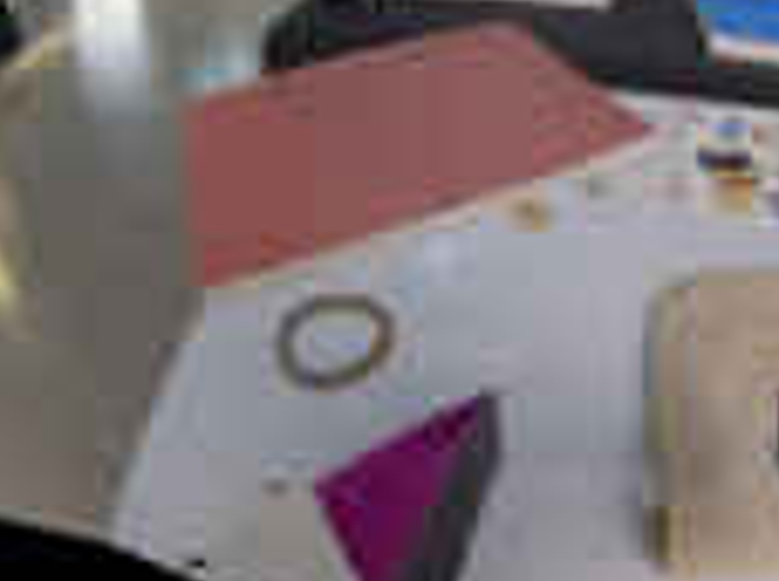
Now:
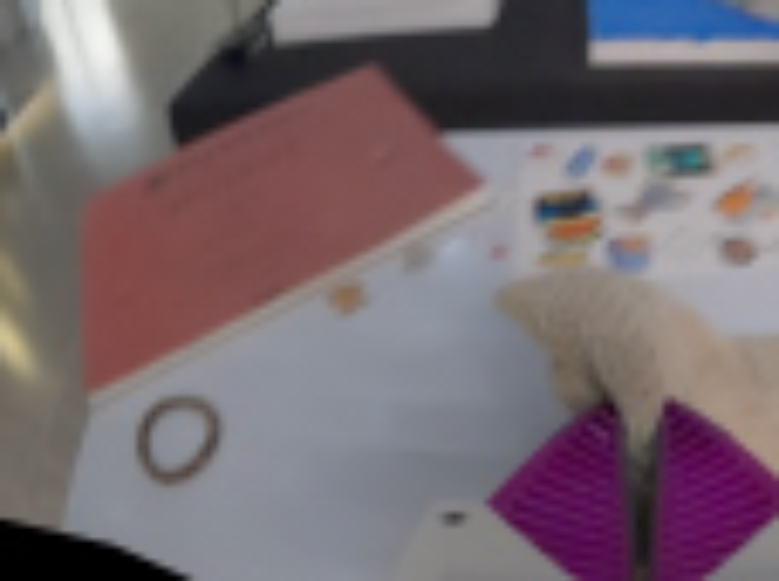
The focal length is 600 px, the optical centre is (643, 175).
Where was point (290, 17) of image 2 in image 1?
out of view
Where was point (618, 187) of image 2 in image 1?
[767, 153]
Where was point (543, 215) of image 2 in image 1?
[706, 165]
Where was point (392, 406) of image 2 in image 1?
[599, 310]
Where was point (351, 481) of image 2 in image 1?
[564, 377]
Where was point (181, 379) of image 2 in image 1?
[335, 280]
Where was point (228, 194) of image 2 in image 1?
[379, 110]
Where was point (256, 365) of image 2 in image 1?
[436, 267]
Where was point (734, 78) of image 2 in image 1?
out of view
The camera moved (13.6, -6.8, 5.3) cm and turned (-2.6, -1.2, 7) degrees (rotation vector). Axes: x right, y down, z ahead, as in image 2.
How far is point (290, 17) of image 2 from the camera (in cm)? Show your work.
Same point in image 1: out of view, so can't triangulate
Depth by eye ≈ 72.3 cm
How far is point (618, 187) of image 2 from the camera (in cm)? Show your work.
Same point in image 1: (767, 153)
Lens distortion: small
Corrected for the turn = (767, 153) rotated by (2.6, 1.2, -7) degrees = (775, 110)
Parallax in x = 775 - 618 = 157 px
Pixels from centre = 775 - 643 = 132 px
Depth = (focal length · move right - pixels from centre · move ahead) / parallax = (600 · 13.6 - 132 · 5.3) / 157 = (8160 - 699.6) / 157 = 7460.4 / 157 = 47.5 cm
